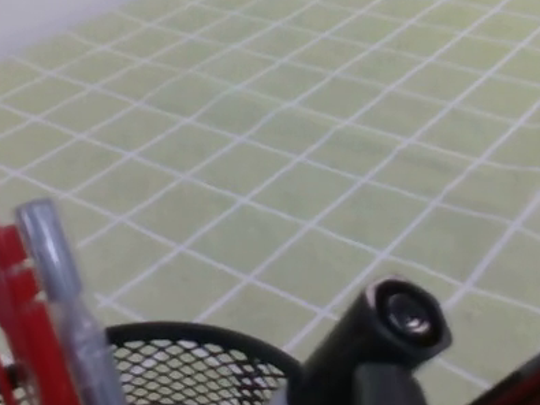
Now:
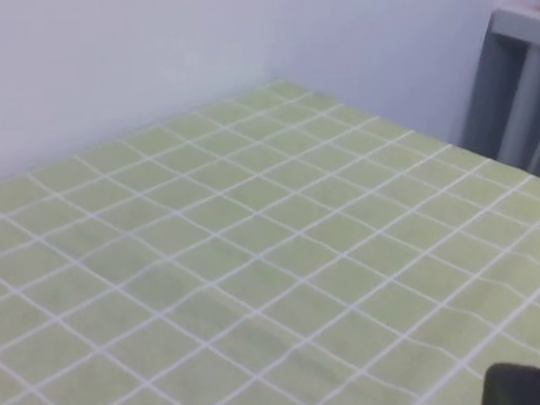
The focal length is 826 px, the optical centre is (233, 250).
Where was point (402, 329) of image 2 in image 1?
[515, 116]
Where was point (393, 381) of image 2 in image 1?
[517, 164]
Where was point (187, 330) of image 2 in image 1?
[276, 147]
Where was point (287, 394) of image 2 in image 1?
[402, 191]
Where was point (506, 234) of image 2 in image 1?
out of view
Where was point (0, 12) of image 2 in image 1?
out of view
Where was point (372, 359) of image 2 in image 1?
[488, 147]
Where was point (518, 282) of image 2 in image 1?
out of view
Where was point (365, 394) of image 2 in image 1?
[490, 180]
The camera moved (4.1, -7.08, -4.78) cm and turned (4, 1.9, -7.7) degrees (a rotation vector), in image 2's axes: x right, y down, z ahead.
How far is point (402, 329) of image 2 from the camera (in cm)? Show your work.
In image 1: (515, 116)
Lens distortion: small
With the camera's turn undone = (515, 116) rotated by (-4, -1.9, 7.7) degrees = (494, 212)
Disparity in y = 212 - 329 = -117 px
Pixels from centre = 212 - 250 = -38 px
Depth = (focal length * move down - pixels from centre * move ahead) / disparity = (826 * (-7.08) - (-38) * (-4.78)) / (-117) = (-5848.08 - 181.64) / (-117) = -6029.72 / (-117) = 51.5 cm
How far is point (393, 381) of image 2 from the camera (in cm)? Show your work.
In image 1: (517, 164)
Lens distortion: small
With the camera's turn undone = (517, 164) rotated by (-4, -1.9, 7.7) degrees = (491, 259)
Disparity in y = 259 - 381 = -122 px
Pixels from centre = 259 - 250 = 9 px
Depth = (focal length * move down - pixels from centre * move ahead) / disparity = (826 * (-7.08) - 9 * (-4.78)) / (-122) = (-5848.08 - (-43.02)) / (-122) = -5805.06 / (-122) = 47.6 cm
